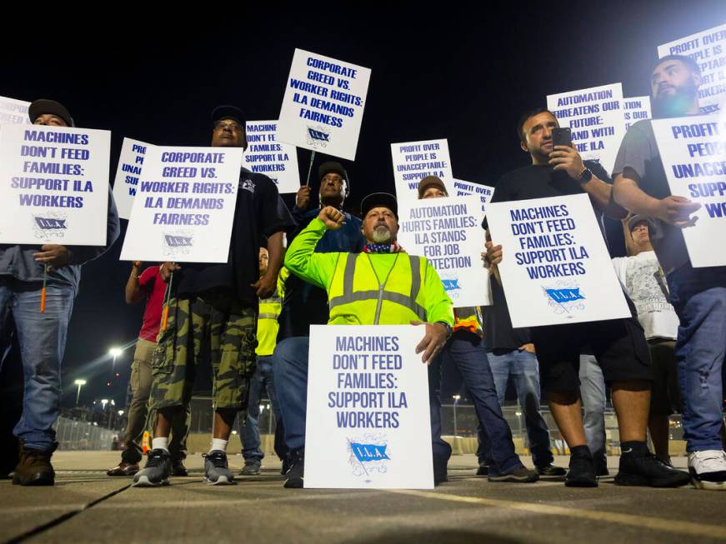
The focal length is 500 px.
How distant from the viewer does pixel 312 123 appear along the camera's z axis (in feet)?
18.8

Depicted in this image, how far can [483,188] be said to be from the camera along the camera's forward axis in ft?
20.9

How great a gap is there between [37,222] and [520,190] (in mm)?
3154

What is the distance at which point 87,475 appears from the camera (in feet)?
14.2

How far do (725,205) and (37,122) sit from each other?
4400mm

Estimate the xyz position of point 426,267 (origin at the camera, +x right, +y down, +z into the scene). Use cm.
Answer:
(41, -3, 330)

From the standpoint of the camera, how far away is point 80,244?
3.18 metres

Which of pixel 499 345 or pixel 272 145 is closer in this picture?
pixel 499 345

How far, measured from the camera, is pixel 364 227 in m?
3.53

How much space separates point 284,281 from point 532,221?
1.87 meters

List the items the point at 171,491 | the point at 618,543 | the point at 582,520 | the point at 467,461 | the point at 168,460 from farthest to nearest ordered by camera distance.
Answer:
the point at 467,461 > the point at 168,460 > the point at 171,491 > the point at 582,520 > the point at 618,543

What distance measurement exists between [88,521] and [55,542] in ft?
1.00

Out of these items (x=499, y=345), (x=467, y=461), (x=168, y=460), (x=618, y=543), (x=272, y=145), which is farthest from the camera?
(x=467, y=461)

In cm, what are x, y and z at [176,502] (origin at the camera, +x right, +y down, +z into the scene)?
(-72, 89, 193)

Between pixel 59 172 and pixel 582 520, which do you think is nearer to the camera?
pixel 582 520

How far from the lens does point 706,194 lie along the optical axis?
267 cm

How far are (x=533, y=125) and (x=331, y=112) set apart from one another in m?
2.84

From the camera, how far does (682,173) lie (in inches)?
107

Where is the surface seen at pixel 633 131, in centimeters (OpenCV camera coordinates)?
(162, -85, 303)

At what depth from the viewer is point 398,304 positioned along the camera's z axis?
3.09 m

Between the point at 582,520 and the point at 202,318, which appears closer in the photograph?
the point at 582,520

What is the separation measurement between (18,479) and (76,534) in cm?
192

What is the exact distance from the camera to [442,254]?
13.4 ft
